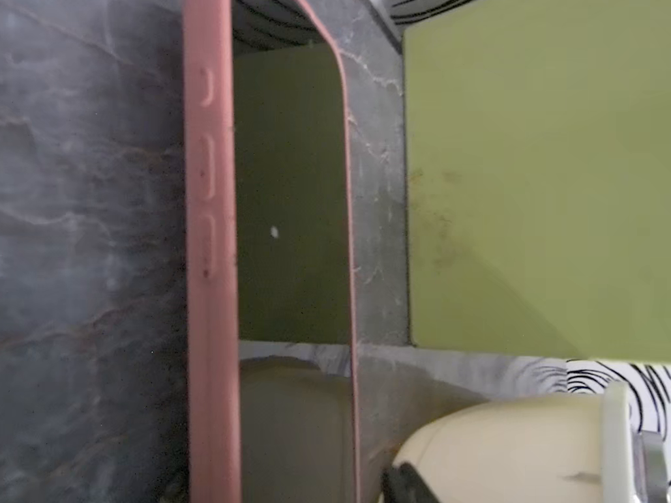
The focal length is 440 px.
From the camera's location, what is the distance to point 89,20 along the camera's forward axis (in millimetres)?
80

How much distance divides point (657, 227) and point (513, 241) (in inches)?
1.84

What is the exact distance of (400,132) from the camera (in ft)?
0.702

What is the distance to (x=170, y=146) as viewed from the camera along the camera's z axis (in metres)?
0.095

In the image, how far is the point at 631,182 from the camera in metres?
0.173

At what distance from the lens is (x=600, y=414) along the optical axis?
14.4 centimetres

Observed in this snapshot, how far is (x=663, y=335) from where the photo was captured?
16.5 cm

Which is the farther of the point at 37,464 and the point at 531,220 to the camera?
the point at 531,220

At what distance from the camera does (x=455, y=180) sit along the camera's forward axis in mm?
206

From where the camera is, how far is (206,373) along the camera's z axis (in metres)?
0.071

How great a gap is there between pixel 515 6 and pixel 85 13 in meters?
0.185

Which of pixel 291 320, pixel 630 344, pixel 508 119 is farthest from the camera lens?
pixel 508 119

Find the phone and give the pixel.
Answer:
(286,219)

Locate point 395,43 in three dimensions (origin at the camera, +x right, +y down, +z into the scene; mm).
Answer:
(28, -96, 216)

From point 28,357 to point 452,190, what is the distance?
0.583ft

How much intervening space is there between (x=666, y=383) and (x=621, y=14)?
0.762 m

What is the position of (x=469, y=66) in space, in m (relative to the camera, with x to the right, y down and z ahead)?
(0.061, -0.080, 0.207)

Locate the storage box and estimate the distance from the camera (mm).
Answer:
(516, 468), 143 mm

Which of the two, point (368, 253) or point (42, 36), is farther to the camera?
point (368, 253)

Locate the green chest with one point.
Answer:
(652, 144)
